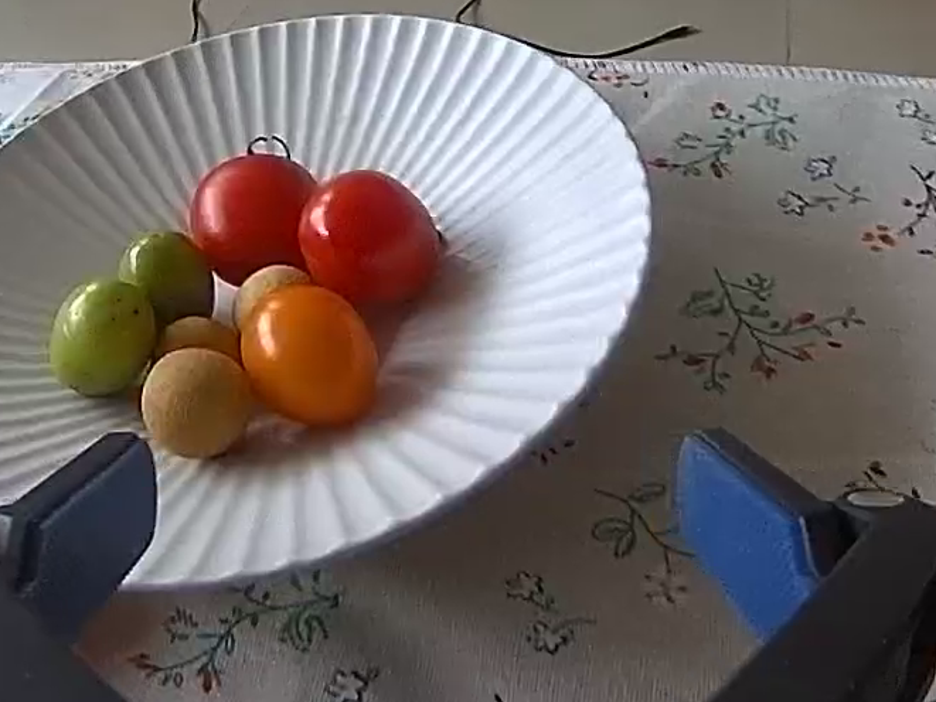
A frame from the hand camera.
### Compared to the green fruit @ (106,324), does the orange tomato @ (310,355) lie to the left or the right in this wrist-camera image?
right

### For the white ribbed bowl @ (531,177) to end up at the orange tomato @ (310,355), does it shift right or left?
left

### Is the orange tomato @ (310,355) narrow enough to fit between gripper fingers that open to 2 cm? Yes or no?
No

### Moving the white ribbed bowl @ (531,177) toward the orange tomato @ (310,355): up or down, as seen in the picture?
down

